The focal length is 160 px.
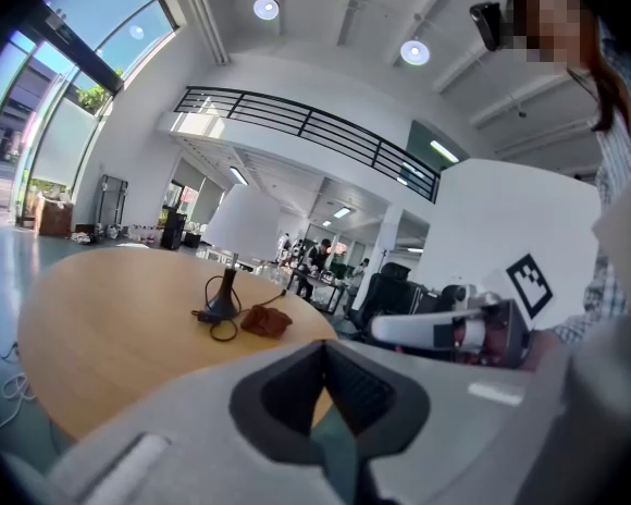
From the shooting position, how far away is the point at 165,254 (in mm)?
645

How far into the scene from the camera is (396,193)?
2.699 metres

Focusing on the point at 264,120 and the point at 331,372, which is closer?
the point at 331,372

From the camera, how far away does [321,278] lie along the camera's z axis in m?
2.844

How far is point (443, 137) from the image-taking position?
268.0 centimetres

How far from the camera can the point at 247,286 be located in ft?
2.265

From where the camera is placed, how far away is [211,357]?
245mm

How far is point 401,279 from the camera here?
1526 millimetres

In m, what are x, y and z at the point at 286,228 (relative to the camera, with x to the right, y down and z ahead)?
(-0.851, -0.730, 4.789)

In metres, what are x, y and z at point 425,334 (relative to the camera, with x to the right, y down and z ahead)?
(0.079, 0.058, 0.096)

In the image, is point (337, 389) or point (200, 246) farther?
point (200, 246)

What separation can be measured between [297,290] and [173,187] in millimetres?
4129

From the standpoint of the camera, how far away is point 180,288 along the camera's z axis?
0.426m

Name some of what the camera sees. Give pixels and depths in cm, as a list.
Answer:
- black railing (311, 124): 261.1 cm

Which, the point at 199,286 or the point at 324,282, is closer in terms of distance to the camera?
the point at 199,286

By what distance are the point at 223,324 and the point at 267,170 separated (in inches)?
156.94

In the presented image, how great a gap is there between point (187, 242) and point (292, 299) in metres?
4.928

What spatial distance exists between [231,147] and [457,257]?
4.172 m
